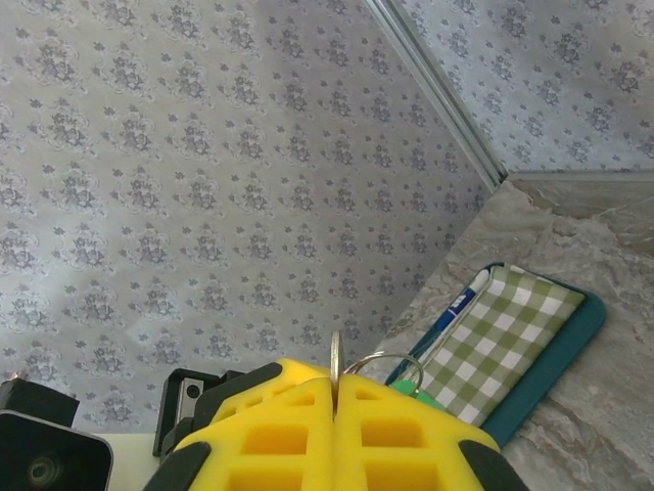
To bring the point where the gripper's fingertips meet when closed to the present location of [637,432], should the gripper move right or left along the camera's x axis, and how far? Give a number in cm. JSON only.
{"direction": "right", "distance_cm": 32.3}

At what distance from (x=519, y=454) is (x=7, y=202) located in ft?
2.418

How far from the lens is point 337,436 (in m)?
0.065

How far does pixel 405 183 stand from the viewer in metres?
0.812

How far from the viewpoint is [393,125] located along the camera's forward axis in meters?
0.780

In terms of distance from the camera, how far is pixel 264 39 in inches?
25.61

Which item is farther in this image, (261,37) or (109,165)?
(261,37)

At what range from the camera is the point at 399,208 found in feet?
2.672

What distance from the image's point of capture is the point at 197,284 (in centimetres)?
66.3

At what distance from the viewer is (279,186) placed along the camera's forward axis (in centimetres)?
69.9

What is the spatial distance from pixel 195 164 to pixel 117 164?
112mm

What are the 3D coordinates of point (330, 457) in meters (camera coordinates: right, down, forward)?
(0.000, 0.032, 0.060)

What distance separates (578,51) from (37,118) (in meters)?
0.762

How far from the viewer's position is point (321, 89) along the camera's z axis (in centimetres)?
70.6

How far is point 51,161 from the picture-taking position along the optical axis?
55.0 cm

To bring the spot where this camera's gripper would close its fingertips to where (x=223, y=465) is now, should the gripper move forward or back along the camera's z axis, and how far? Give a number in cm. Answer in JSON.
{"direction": "back", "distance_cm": 3.5}

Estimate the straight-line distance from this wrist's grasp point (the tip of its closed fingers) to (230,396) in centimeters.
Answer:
5.9

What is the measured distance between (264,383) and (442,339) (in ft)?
1.898

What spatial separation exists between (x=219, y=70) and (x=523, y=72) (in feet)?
1.625

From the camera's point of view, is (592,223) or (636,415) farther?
(592,223)

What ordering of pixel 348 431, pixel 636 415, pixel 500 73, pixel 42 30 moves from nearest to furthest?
pixel 348 431 → pixel 636 415 → pixel 42 30 → pixel 500 73

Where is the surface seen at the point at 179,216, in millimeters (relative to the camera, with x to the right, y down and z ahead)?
(-237, -47, 634)

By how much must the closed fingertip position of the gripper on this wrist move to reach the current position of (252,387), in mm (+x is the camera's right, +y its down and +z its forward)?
(-27, 12, 41)

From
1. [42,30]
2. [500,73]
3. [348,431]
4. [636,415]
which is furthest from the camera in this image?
[500,73]

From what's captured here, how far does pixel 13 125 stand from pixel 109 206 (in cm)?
15.2

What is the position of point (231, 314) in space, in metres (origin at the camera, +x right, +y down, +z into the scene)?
(-0.169, 0.119, 0.695)

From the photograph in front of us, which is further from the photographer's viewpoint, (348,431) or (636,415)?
(636,415)
